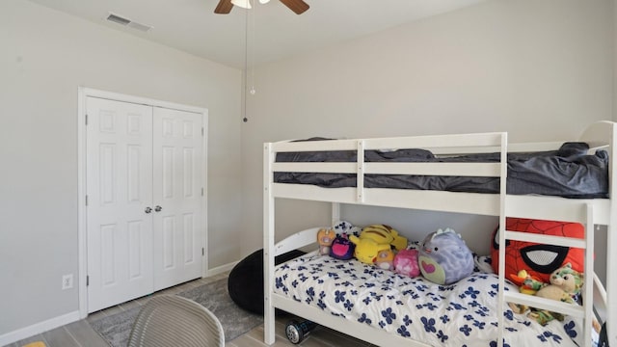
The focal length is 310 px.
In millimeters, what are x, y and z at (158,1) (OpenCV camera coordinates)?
(-1122, -1288, 2293)

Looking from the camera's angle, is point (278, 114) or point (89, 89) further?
point (278, 114)

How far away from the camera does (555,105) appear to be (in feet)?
6.77

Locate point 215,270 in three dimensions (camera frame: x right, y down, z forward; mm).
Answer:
(-1124, 1171, 3703)

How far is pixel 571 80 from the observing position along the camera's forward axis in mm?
2014

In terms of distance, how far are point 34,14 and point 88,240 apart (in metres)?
1.85

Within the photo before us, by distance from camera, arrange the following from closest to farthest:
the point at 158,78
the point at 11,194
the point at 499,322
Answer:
the point at 499,322, the point at 11,194, the point at 158,78

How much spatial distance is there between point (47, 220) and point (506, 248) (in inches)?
133

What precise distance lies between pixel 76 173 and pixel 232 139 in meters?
1.67

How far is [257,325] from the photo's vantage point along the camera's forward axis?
257cm

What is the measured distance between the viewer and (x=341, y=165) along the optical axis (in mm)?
1932

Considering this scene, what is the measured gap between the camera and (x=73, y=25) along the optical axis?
2559 mm

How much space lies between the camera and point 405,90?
2658 millimetres

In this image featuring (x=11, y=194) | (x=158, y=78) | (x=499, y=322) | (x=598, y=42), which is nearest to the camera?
(x=499, y=322)

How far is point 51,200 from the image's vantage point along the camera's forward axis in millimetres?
2477

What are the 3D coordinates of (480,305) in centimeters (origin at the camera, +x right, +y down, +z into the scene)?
(91, 69, 162)

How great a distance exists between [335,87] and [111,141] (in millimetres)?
2173

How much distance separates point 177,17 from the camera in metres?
2.55

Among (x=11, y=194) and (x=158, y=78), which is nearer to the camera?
(x=11, y=194)

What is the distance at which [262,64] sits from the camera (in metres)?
3.69

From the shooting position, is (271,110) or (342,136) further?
(271,110)

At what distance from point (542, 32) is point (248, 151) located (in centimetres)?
303

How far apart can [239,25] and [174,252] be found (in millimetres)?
2394
